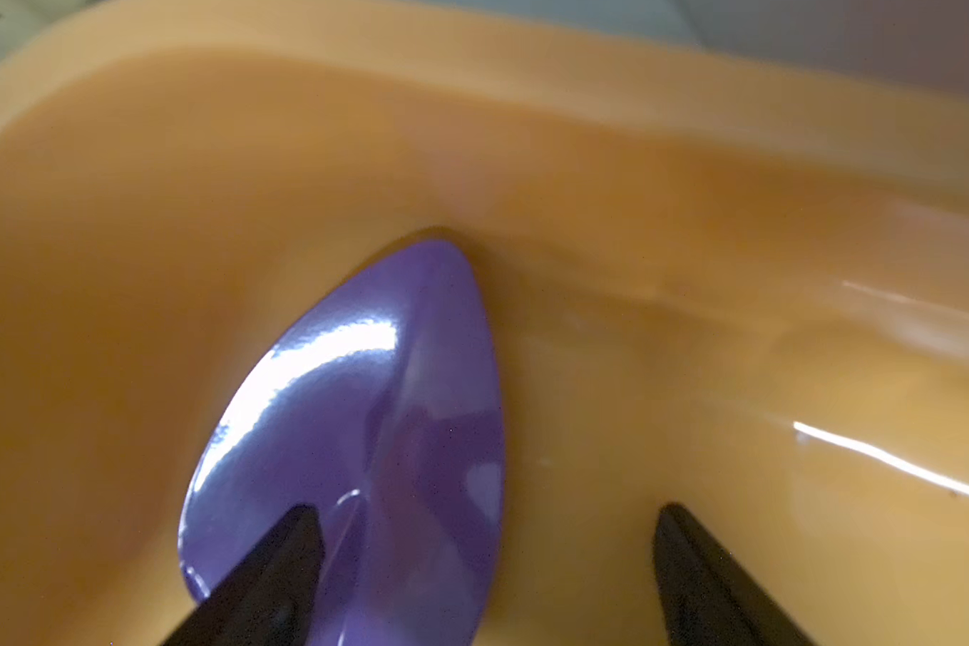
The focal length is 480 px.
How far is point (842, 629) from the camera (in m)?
0.09
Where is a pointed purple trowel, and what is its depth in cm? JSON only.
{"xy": [363, 419], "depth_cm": 9.6}
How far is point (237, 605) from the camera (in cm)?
6.8
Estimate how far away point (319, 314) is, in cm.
9.8
